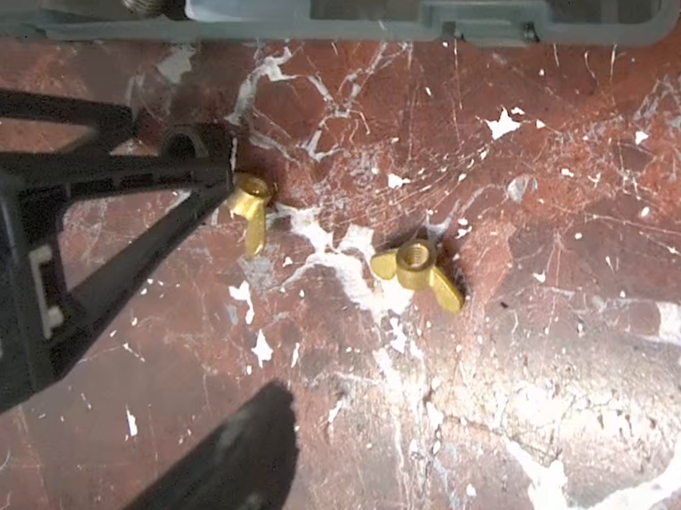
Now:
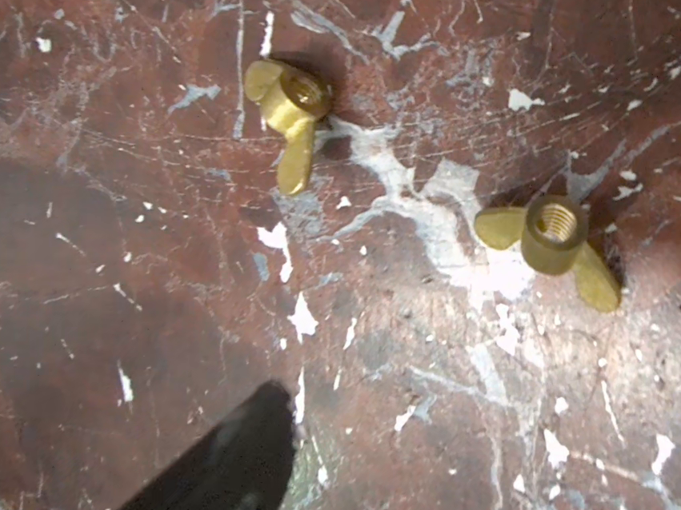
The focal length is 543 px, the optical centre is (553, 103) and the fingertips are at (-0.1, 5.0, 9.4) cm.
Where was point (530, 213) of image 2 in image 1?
[400, 252]
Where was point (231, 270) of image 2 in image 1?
[211, 321]
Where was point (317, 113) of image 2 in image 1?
[266, 199]
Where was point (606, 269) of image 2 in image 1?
[453, 284]
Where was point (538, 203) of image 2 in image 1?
[407, 245]
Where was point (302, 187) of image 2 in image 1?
[258, 254]
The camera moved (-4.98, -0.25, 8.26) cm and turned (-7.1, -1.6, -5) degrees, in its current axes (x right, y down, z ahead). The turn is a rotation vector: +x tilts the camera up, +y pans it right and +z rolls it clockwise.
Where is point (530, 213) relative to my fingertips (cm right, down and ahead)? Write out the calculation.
Same point in image 1: (400, 252)
Lens distortion: small
Without the rotation = (400, 252) rotated by (7.1, 1.6, 5) degrees = (411, 168)
Disparity in x = 411 - 530 = -119 px
Pixels from centre = 411 - 553 = -142 px
Depth = (focal length * move right - pixels from centre * move ahead) / disparity = (543 * (-4.98) - (-142) * 8.26) / (-119) = (-2704.14 - (-1172.92)) / (-119) = -1531.22 / (-119) = 12.9 cm
Right of the camera = (x - centre x) * depth / focal length = (530 - 553) * 12.9 / 543 = -0.5 cm
Down from the camera = (y - centre y) * depth / focal length = (213 - 103) * 12.9 / 543 = 2.6 cm
From the fingertips = (right, down, depth) - fingertips = (-0.5, 2.6, 12.9) - (-0.1, 5.0, 9.4) = (-0.4, -2.4, 3.5) cm
Between the fingers? no
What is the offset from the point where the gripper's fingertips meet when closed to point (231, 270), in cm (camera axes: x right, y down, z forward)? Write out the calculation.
Same point in image 1: (211, 321)
Lens distortion: small, but non-square pixels can throw off triangulation
Estimated depth ~ 17.0 cm
Right of the camera ~ -10.1 cm
Down from the camera ~ 4.9 cm
From the fingertips = (right, down, depth) - fingertips = (-10.1, 4.9, 17.0) - (-0.1, 5.0, 9.4) = (-10.0, -0.1, 7.6) cm
Between the fingers? no
